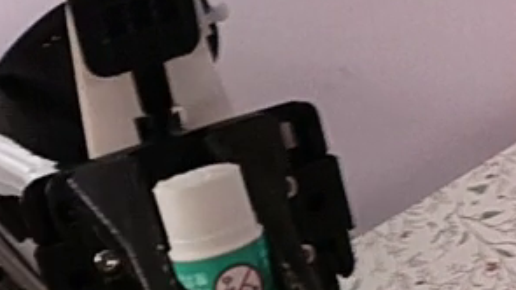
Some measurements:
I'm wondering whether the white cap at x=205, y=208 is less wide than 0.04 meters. yes
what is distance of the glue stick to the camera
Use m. 0.110 meters
